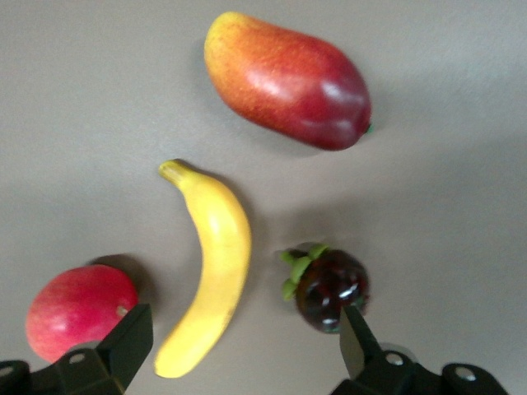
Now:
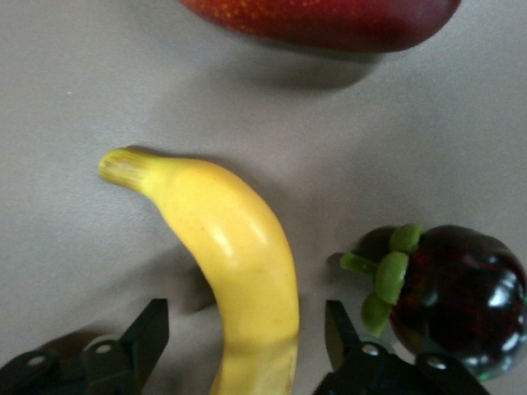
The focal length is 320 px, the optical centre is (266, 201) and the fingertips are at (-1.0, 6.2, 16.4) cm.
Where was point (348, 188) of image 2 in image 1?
[294, 215]
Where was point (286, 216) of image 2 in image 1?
[256, 221]
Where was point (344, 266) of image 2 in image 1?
[281, 258]
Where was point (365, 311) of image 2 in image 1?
[283, 285]
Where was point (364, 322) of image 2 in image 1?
[281, 291]
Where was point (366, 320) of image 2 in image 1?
[282, 290]
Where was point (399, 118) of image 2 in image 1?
[329, 181]
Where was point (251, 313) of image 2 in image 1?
[218, 266]
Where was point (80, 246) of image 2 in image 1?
[136, 206]
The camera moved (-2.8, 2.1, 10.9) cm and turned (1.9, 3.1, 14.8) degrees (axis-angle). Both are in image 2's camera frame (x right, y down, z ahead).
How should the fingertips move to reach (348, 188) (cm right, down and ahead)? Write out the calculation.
Same point in image 1: (294, 215)
Lens distortion: small
Without the rotation = (294, 215) rotated by (-1.9, -3.1, -14.8) degrees = (281, 220)
Disparity in x = 281 − 348 = -67 px
Pixels from centre = 281 − 266 = 15 px
Depth = (focal length × move right − pixels from centre × move ahead) ÷ disparity = (320 × (-2.8) − 15 × 10.9) ÷ (-67) = (-896 − 163.5) ÷ (-67) = -1059.5 ÷ (-67) = 15.8 cm
Right of the camera = (x − centre x) × depth ÷ focal length = (348 − 266) × 15.8 ÷ 320 = 4.0 cm
Down from the camera = (y − centre y) × depth ÷ focal length = (188 − 201) × 15.8 ÷ 320 = -0.6 cm
Offset = (right, down, depth) − fingertips = (4.0, -0.6, 15.8) − (-1.0, 6.2, 16.4) = (5.0, -6.8, -0.6) cm
Between the fingers? no
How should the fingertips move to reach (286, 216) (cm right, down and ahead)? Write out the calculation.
Same point in image 1: (256, 221)
Lens distortion: small
Without the rotation = (256, 221) rotated by (-1.9, -3.1, -14.8) degrees = (246, 236)
Disparity in x = 246 − 286 = -40 px
Pixels from centre = 246 − 266 = -20 px
Depth = (focal length × move right − pixels from centre × move ahead) ÷ disparity = (320 × (-2.8) − (-20) × 10.9) ÷ (-40) = (-896 − (-218)) ÷ (-40) = -678 ÷ (-40) = 16.9 cm
Right of the camera = (x − centre x) × depth ÷ focal length = (286 − 266) × 16.9 ÷ 320 = 1.1 cm
Down from the camera = (y − centre y) × depth ÷ focal length = (216 − 201) × 16.9 ÷ 320 = 0.8 cm
Offset = (right, down, depth) − fingertips = (1.1, 0.8, 16.9) − (-1.0, 6.2, 16.4) = (2.1, -5.4, 0.5) cm
Between the fingers? no
